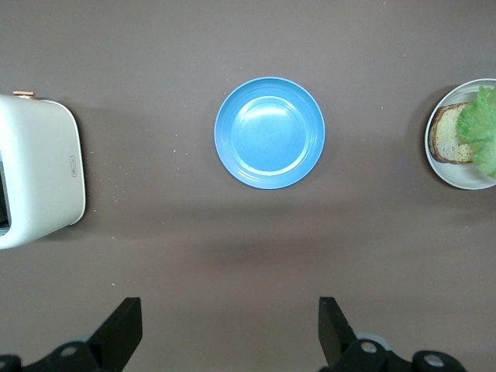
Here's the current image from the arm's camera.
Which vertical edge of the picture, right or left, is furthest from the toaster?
right
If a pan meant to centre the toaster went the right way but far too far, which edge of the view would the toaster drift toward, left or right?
right
